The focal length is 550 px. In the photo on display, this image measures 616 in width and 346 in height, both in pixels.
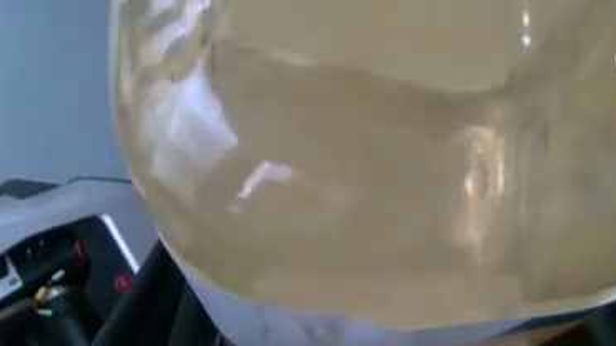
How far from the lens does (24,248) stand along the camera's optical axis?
848 mm

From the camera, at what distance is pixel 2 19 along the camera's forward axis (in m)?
1.162

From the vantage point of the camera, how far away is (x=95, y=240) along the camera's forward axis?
0.826 meters

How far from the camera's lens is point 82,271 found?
0.827 metres

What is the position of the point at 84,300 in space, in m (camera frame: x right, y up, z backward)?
(-0.338, -0.193, -0.812)

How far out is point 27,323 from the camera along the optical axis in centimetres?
78.5

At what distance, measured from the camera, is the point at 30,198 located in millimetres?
880

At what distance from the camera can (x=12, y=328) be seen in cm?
76.3

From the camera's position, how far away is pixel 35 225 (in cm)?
85.1

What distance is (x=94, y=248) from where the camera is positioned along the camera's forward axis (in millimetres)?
825
